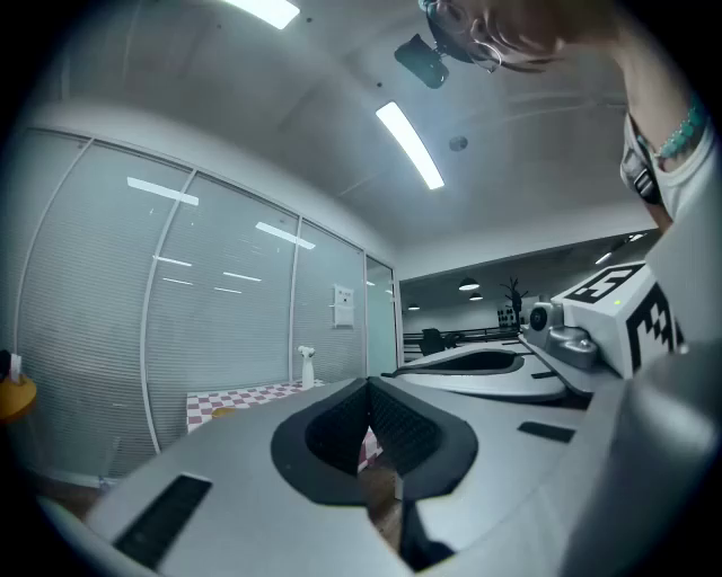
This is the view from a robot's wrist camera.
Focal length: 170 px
What's the camera's distance to point column 306, row 182? Spell it out.

one hundred seventy-six centimetres

What's the camera's distance to point column 447, row 191? Spell it out.

two hundred twenty-two centimetres

What is the distance between point column 465, row 286 and point column 447, row 191, measured point to point? Spell it out.

two hundred forty-two centimetres

Let me know the depth of point column 477, row 192. Spell it out.

two hundred twelve centimetres

Compare the depth of point column 272, row 300 and point column 372, row 280. Which is farther?

point column 372, row 280

